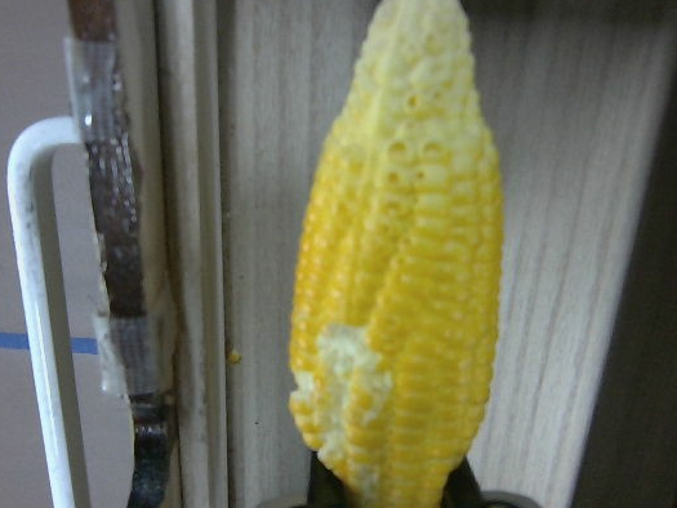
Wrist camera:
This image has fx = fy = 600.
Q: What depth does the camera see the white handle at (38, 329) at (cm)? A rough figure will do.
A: 18 centimeters
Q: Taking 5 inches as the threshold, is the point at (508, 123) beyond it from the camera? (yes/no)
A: Yes
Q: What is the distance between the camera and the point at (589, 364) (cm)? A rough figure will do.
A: 21 centimeters
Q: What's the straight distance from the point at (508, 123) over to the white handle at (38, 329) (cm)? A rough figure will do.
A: 15 centimeters
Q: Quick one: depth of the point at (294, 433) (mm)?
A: 199 millimeters
